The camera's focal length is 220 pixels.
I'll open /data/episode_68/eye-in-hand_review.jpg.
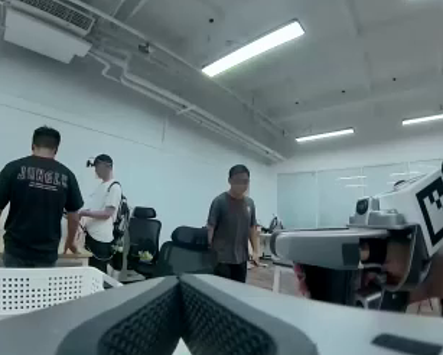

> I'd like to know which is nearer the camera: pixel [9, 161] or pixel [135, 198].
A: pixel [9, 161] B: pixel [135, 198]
A
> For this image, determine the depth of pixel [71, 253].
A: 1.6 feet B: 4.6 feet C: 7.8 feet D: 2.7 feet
B
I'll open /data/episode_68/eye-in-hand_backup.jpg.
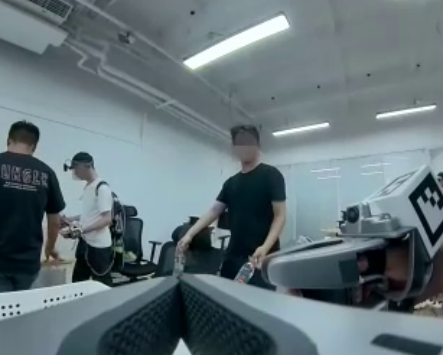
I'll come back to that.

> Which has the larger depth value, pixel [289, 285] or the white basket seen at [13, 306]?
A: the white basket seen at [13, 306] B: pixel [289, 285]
A
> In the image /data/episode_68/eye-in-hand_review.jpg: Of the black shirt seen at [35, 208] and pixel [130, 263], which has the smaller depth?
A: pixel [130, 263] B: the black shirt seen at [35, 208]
B
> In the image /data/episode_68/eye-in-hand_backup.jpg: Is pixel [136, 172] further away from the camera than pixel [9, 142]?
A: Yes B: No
A
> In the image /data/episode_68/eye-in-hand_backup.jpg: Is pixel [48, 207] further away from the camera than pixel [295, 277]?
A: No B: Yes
B
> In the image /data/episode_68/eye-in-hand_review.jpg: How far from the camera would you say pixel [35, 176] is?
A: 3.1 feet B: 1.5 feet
A
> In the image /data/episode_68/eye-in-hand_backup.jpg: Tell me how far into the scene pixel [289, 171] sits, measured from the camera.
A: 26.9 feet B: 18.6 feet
B
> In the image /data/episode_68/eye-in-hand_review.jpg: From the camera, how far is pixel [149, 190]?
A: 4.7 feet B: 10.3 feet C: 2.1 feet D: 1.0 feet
B
